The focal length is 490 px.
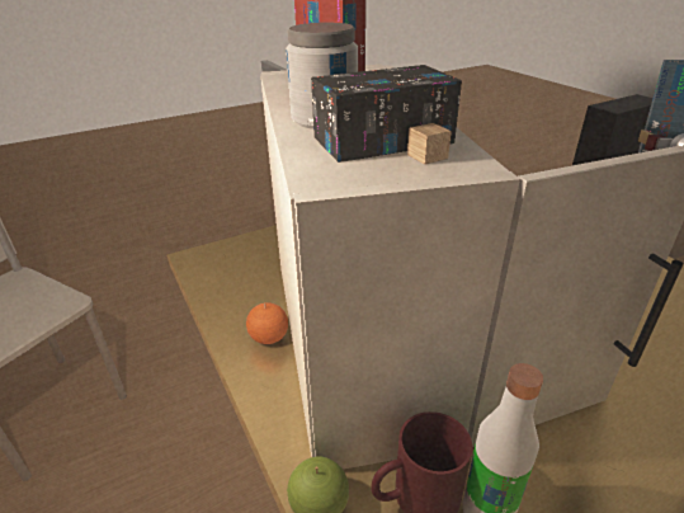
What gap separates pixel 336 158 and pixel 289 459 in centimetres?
40.4

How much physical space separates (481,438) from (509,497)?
0.07 metres

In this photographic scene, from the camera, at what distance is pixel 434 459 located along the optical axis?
0.62 m

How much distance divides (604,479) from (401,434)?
280mm

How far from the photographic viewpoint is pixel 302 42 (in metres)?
0.51

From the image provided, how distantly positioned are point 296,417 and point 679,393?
0.57m

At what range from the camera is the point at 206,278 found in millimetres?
984

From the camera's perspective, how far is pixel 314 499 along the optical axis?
532 millimetres

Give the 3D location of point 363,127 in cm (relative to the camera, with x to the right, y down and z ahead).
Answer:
(2.1, -12.3, 46.7)

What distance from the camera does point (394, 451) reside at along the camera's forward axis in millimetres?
625

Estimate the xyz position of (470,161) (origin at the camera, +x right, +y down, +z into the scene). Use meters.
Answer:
(0.124, -0.091, 0.473)

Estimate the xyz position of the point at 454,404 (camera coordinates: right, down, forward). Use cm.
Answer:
(13.9, 18.2, 59.6)

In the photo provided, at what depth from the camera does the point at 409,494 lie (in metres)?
0.55

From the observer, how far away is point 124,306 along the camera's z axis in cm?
227.6

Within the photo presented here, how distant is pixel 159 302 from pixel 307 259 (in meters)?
2.05

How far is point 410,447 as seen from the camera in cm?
59.7

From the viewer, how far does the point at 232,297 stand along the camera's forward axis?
3.052ft

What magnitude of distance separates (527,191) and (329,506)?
392 mm
